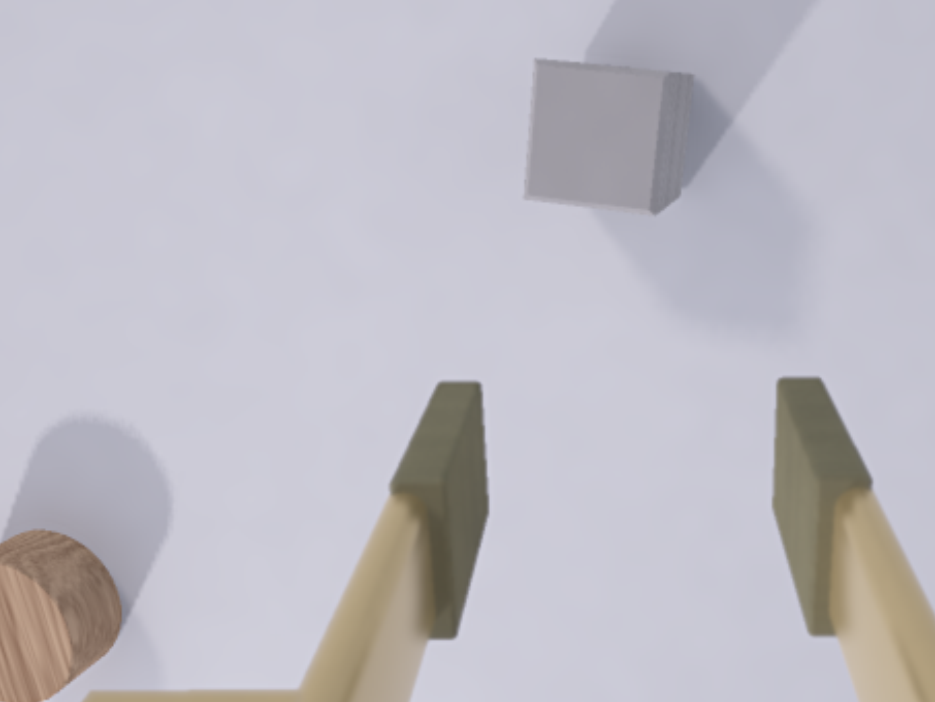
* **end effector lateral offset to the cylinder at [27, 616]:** Left: 17 cm.
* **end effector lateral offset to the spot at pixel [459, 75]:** Left: 4 cm.
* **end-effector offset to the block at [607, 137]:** Left: 0 cm, up: 3 cm, forward: 8 cm.
